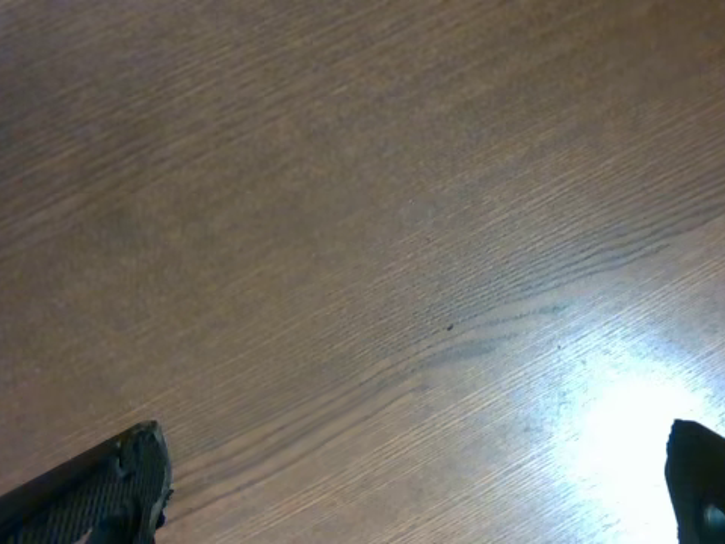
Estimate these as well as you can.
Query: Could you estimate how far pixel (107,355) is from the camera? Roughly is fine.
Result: 27cm
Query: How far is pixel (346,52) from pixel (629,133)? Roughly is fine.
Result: 17cm
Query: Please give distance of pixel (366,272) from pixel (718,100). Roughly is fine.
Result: 24cm
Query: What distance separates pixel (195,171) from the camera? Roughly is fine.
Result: 26cm
